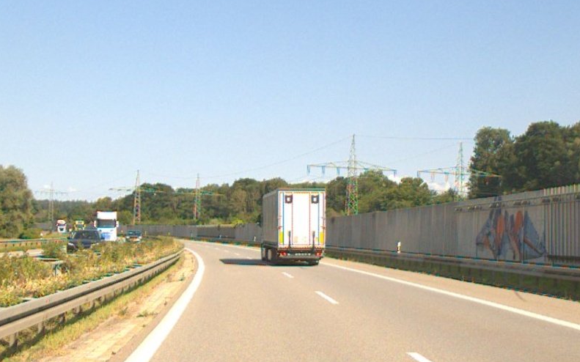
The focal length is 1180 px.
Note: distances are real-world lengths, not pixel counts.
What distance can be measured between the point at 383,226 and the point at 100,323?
60661 mm

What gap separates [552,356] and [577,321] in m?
6.31

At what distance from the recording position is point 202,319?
2181 cm

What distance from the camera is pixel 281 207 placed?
62140 mm

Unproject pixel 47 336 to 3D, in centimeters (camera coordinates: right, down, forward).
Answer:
(-322, 197, 1562)

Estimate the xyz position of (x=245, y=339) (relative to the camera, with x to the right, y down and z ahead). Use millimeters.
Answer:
(-662, 2229, 17339)

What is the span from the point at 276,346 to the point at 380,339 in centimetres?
193

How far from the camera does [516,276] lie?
3937 centimetres

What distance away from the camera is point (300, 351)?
15862mm

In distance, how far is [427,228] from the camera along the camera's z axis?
64416 millimetres

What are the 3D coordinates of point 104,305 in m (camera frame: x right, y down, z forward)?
(-3.47, 2.23, 22.03)

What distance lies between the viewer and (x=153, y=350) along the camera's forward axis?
628 inches

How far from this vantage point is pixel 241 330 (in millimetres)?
19035

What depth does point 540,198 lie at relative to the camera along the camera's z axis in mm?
42645

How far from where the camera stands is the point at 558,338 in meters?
17.9

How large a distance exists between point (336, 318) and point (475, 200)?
106ft
